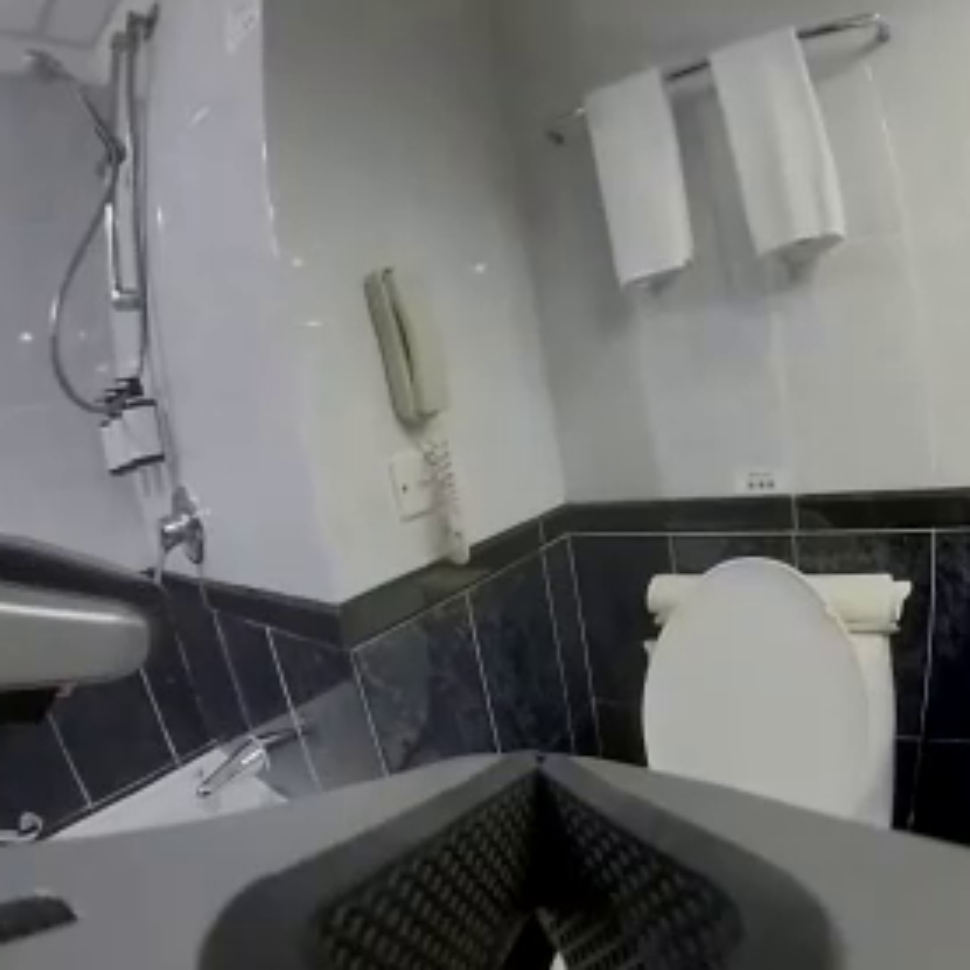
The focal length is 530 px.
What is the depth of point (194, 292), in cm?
70.6
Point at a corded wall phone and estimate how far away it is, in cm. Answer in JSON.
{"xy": [404, 320], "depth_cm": 68.4}
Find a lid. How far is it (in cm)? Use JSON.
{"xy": [754, 698], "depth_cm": 72.8}
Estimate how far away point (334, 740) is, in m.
0.733
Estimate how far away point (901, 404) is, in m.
0.726
